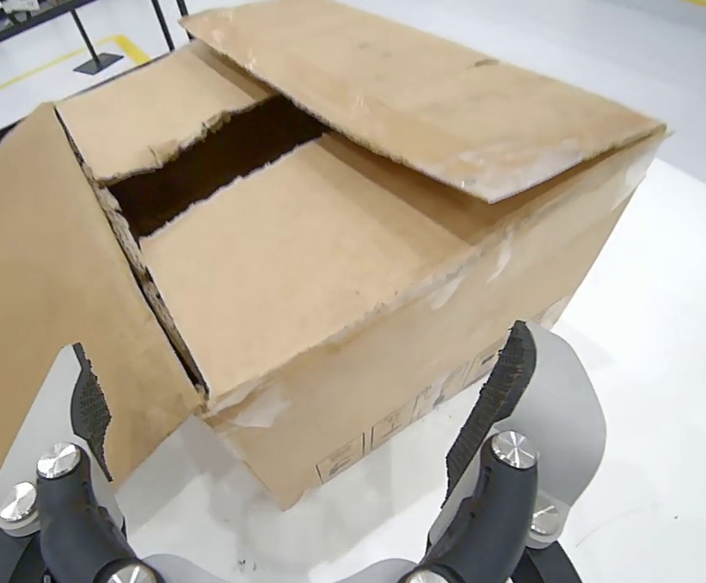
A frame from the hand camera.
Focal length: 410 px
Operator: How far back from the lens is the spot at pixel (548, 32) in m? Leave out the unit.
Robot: 2.05
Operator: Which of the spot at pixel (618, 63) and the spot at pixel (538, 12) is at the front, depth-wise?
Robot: spot at pixel (618, 63)
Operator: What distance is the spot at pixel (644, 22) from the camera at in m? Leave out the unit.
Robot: 2.04
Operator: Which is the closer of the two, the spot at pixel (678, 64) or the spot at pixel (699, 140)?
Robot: spot at pixel (699, 140)
